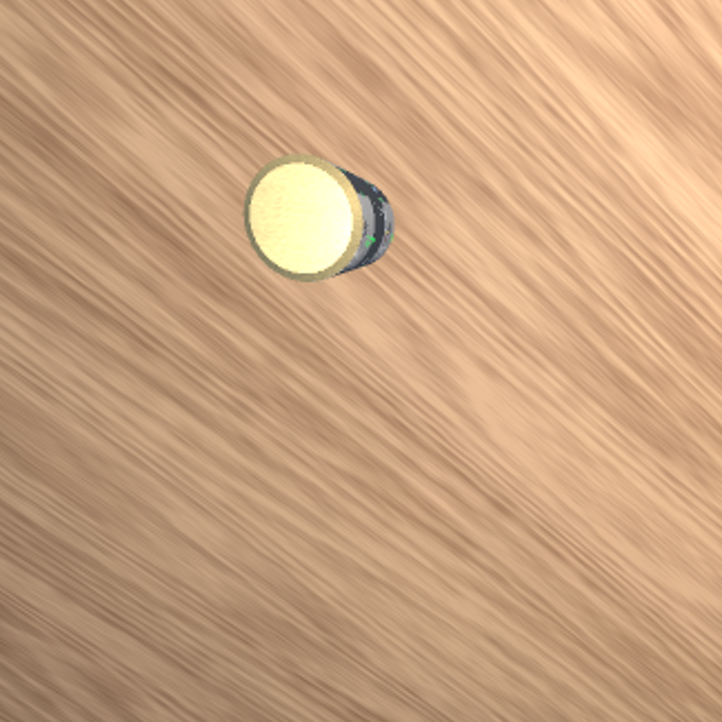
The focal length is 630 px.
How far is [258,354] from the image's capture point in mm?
452

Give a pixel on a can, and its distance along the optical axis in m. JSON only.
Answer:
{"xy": [316, 218], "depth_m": 0.294}

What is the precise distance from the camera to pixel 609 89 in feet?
1.262

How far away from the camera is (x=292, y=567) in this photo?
48.0 centimetres

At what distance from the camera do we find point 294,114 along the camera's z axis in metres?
0.419

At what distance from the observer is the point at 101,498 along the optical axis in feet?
1.620

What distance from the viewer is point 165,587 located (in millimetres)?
501
